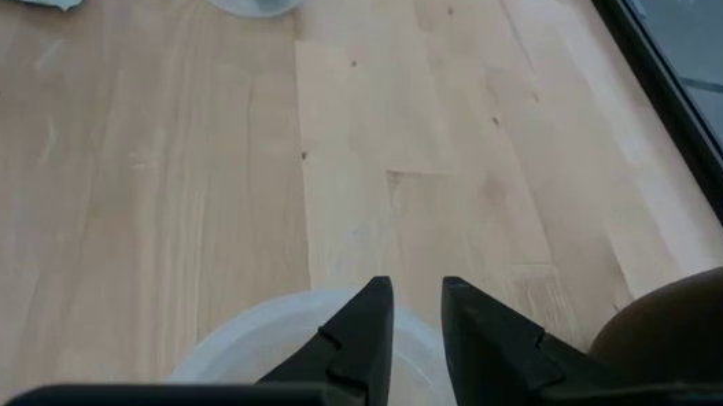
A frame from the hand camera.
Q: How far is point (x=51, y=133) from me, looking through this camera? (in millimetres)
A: Roughly 205 millimetres from the viewpoint.
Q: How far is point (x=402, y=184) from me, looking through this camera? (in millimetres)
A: Roughly 248 millimetres from the viewpoint.
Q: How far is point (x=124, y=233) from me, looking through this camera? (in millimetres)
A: Roughly 190 millimetres from the viewpoint.
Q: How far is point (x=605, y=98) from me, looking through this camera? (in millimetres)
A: Roughly 357 millimetres from the viewpoint.
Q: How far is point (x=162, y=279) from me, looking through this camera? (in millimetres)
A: Roughly 184 millimetres from the viewpoint.
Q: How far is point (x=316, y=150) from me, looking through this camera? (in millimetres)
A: Roughly 243 millimetres from the viewpoint.
